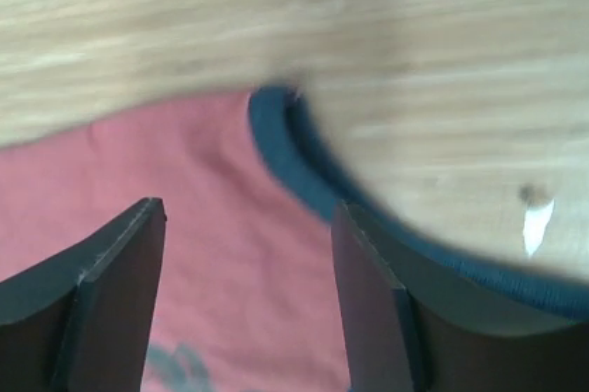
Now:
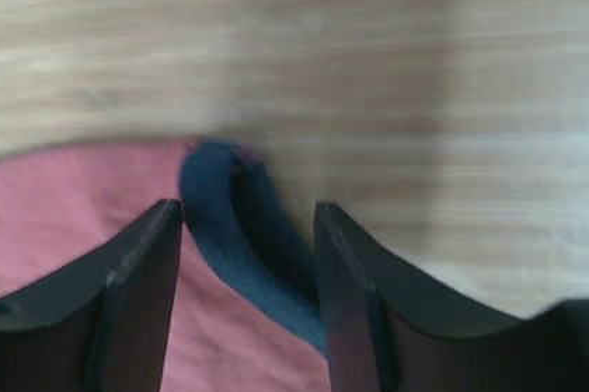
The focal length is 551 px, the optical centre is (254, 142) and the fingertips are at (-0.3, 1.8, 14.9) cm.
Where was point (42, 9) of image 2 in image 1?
[149, 6]
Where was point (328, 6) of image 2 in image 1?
out of view
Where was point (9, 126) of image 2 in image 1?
[118, 91]
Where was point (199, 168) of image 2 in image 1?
[262, 103]
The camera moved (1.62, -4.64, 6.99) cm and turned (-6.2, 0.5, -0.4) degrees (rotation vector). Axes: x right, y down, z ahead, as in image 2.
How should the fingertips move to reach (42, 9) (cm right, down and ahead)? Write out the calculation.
Match in image 1: (149, 6)
Lens distortion: small
With the camera's turn undone = (149, 6) rotated by (6.2, -0.5, 0.4) degrees = (142, -60)
Shift in x = 142 - 42 = 100 px
Pixels from centre = 142 - 254 = -112 px
Depth = (focal length · move right - pixels from centre · move ahead) / shift = (551 · 1.62 - (-112) · 6.99) / 100 = (892.62 - (-782.88)) / 100 = 1675.5 / 100 = 16.8 cm
Right of the camera = (x - centre x) · depth / focal length = (42 - 254) · 16.8 / 551 = -6.5 cm
Down from the camera = (y - centre y) · depth / focal length = (9 - 142) · 16.8 / 551 = -4.1 cm
Offset = (right, down, depth) - fingertips = (-6.5, -4.1, 16.8) - (-0.3, 1.8, 14.9) = (-6.2, -5.9, 1.9) cm
If I closed now, would that point be between the fingertips? no
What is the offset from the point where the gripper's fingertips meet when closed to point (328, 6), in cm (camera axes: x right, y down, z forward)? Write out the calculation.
Match in image 1: out of view, so can't triangulate
Depth ≈ 13.5 cm
Right of the camera = (x - centre x) · depth / focal length = (328 - 254) · 13.5 / 551 = 1.8 cm
Down from the camera = (y - centre y) · depth / focal length = (6 - 142) · 13.5 / 551 = -3.3 cm
Offset = (right, down, depth) - fingertips = (1.8, -3.3, 13.5) - (-0.3, 1.8, 14.9) = (2.1, -5.1, -1.4) cm
If I closed now, would that point be between the fingertips? no
